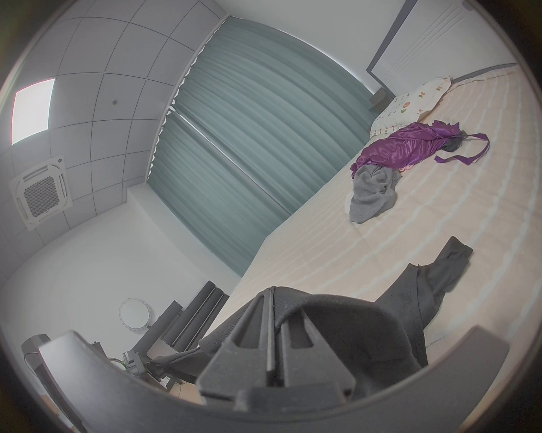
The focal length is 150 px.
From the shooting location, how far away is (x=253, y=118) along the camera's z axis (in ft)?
4.920

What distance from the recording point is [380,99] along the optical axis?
3.003 feet

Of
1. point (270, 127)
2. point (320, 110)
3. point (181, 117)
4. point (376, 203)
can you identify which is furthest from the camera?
point (181, 117)

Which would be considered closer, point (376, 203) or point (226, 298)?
point (376, 203)

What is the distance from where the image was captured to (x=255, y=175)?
178.0 cm

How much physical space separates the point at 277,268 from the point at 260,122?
156.4 centimetres

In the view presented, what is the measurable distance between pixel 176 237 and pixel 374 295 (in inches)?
110.72

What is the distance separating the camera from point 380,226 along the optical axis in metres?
0.333

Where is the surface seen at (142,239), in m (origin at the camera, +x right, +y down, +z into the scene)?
(-2.320, 0.415, 2.104)

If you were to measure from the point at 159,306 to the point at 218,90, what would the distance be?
125.24 inches

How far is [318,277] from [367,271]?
0.532 ft

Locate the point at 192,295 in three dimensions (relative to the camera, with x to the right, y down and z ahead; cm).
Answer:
(-132.4, 134.3, 213.2)

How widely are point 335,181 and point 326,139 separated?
62.8 cm

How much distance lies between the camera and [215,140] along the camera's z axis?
1.729m

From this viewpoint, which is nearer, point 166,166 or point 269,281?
point 269,281

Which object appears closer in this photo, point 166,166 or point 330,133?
point 330,133

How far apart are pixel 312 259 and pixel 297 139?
4.582 feet

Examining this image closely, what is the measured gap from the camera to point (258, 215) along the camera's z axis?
1.995 metres

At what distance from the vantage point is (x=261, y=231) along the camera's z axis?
2.085m

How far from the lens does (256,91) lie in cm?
135.4

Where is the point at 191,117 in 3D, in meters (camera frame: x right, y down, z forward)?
(-1.124, -1.408, 1.675)

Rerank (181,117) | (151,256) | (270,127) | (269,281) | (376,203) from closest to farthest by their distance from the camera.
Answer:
(376,203)
(269,281)
(270,127)
(181,117)
(151,256)

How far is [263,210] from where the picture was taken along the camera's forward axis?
1940mm
